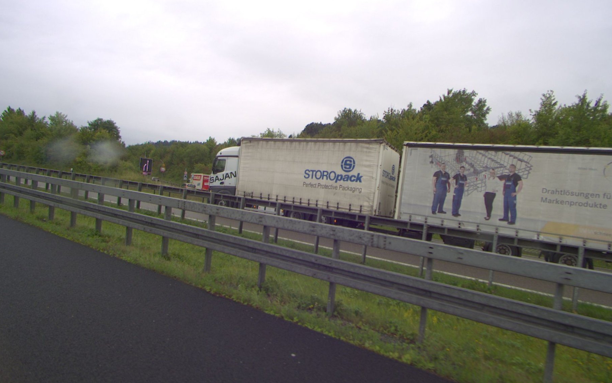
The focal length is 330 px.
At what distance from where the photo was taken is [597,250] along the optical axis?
19.1ft

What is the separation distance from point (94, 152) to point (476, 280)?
50138 mm

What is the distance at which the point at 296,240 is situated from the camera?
10577 millimetres

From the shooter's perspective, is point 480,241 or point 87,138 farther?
point 87,138

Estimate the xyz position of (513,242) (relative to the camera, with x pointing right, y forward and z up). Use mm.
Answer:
(4111, 6554, -973)

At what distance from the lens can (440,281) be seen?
22.5 ft

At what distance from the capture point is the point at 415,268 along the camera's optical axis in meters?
7.76

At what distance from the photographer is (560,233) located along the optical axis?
34.6 feet

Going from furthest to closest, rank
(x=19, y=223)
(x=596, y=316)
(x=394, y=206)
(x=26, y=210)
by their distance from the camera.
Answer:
1. (x=394, y=206)
2. (x=26, y=210)
3. (x=19, y=223)
4. (x=596, y=316)

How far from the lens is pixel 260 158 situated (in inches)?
671

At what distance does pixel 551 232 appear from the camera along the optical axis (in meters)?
10.7

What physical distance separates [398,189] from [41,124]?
2931 inches

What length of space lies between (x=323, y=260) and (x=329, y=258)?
0.16 metres

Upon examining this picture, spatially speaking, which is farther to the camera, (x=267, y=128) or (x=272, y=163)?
(x=267, y=128)

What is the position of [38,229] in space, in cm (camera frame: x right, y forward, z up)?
(-634, 787, -88)

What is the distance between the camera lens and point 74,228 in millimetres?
8847

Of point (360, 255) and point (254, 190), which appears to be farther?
point (254, 190)

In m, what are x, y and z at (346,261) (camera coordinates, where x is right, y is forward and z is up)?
(0.97, 7.94, -1.61)

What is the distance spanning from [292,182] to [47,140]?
167 ft

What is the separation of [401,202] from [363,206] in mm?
2083

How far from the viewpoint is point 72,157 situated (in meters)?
45.0

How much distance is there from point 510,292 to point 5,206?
48.8ft

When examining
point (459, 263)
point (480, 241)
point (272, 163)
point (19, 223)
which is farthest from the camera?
point (272, 163)
